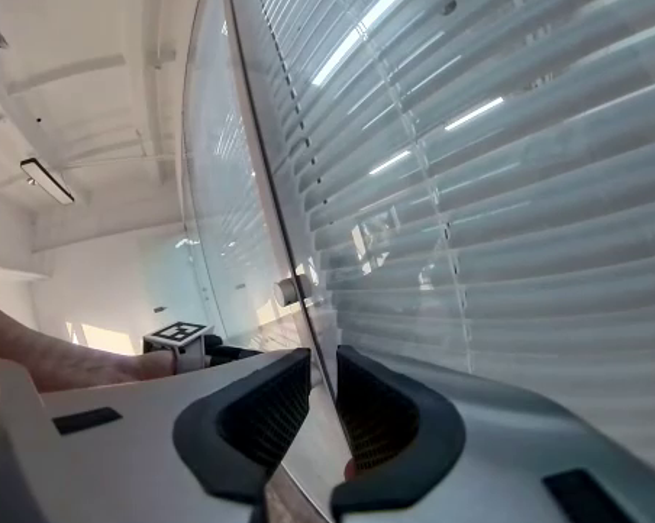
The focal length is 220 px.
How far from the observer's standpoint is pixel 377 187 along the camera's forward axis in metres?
0.167

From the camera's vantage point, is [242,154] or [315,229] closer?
[315,229]

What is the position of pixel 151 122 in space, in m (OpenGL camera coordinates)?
(-2.352, 1.801, -2.069)

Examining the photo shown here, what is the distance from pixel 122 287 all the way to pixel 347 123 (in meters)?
4.621

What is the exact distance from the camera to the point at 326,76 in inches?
6.71

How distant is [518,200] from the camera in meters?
0.093

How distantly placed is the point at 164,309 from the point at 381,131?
449.3cm

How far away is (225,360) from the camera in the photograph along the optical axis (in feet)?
0.744

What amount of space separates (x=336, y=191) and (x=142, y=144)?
152.41 inches

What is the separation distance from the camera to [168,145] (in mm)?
2785

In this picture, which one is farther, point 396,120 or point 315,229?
point 315,229

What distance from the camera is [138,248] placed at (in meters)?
3.239

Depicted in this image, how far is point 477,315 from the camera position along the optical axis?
12.8 centimetres

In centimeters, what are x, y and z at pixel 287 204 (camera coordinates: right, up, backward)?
(-4.7, 6.6, -24.9)

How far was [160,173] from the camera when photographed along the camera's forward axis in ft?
11.067

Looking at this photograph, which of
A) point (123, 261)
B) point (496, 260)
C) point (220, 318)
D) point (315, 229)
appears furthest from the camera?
point (123, 261)

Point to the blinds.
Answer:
(560, 161)

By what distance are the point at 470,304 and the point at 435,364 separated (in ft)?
0.210
